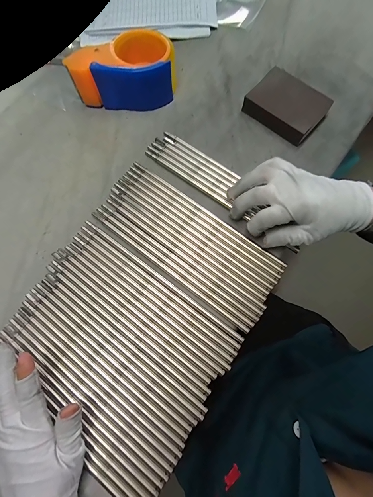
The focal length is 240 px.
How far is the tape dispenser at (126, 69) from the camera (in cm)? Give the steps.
Endpoints: (62, 62), (175, 62)
Actual size ≈ 15.5 cm
Apparent size = 175 − 62 = 113 px
Depth = focal length × actual size ÷ apparent size = 240 × 15.5 ÷ 113 = 32.9 cm
